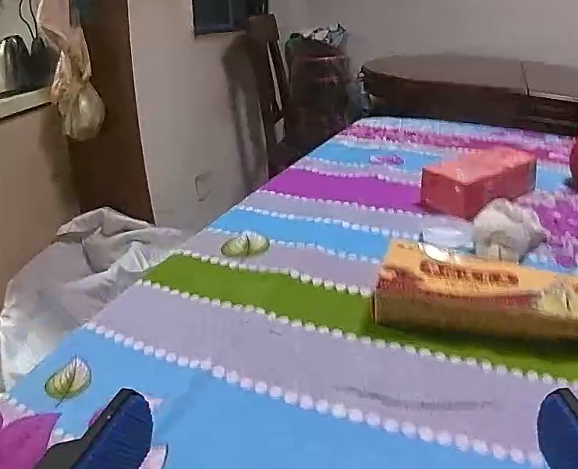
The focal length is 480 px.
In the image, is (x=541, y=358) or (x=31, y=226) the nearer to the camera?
(x=541, y=358)

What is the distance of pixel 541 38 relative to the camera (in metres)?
1.762

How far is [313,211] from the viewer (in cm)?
43.0

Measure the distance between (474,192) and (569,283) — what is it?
0.154 meters

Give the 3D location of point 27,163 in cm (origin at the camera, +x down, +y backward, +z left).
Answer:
(-21.8, -128.5, 80.2)

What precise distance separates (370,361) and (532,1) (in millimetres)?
2099

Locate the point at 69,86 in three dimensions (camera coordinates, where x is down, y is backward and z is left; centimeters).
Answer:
(-42.4, -121.7, 63.6)

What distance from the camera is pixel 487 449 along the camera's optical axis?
180 mm

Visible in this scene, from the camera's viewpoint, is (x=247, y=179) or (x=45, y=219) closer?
(x=45, y=219)

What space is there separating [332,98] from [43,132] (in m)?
1.233

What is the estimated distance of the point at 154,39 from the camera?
4.370ft

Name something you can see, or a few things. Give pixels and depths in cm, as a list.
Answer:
- yellow box [488,297]: 23.9 cm

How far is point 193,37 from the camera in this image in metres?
1.522

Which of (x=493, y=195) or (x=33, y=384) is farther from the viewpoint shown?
(x=493, y=195)

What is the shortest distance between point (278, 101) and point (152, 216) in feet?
2.434

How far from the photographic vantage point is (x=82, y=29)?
48.18 inches

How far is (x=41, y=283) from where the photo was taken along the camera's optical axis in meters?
1.235

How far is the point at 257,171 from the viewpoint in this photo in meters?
2.072
